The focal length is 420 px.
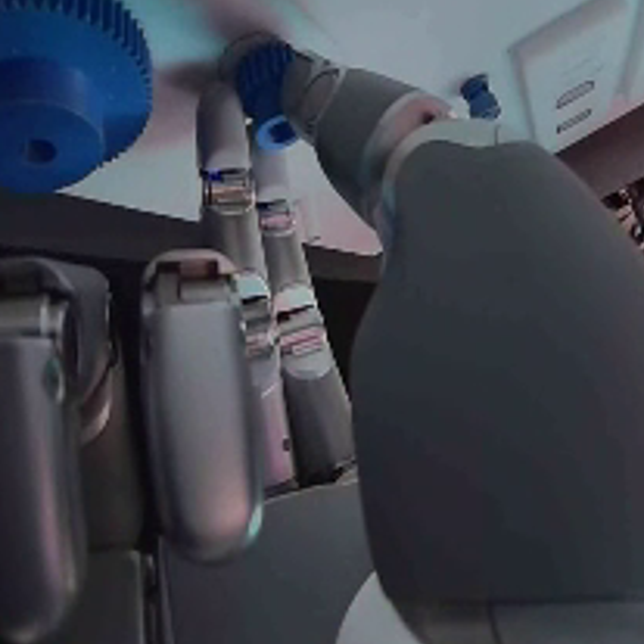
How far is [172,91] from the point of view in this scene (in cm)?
11.7

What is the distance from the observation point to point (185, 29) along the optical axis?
98 millimetres

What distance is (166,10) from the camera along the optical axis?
9.0 centimetres

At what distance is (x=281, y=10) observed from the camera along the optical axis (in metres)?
0.101

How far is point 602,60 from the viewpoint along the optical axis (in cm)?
15.2

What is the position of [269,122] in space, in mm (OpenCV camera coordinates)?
(-16, -46, 115)

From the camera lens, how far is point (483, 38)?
134 mm

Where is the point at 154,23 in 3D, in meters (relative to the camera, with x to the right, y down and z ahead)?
(-0.045, -0.060, 0.092)

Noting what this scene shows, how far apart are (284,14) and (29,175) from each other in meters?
0.079

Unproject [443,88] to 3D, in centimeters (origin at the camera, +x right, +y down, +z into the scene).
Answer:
(5.0, -7.8, 15.8)

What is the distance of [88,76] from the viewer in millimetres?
85

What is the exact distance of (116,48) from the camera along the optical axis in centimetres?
8.2

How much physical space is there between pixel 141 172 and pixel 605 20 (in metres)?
0.193

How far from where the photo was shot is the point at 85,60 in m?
0.081
